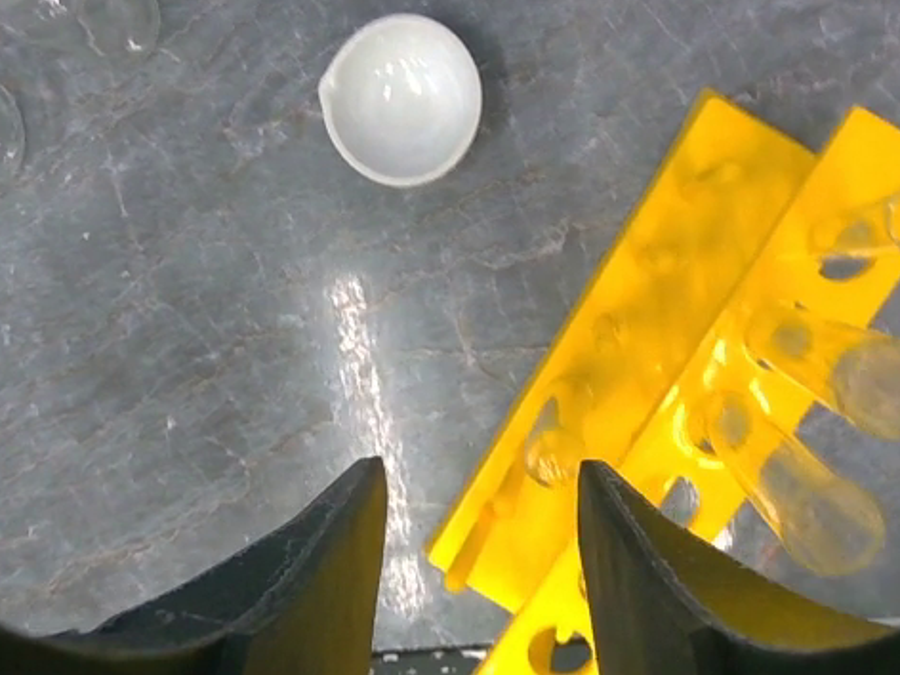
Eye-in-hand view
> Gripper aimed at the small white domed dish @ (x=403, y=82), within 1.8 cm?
no
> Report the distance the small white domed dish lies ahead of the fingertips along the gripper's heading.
20.6 cm
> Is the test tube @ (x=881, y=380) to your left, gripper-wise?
no
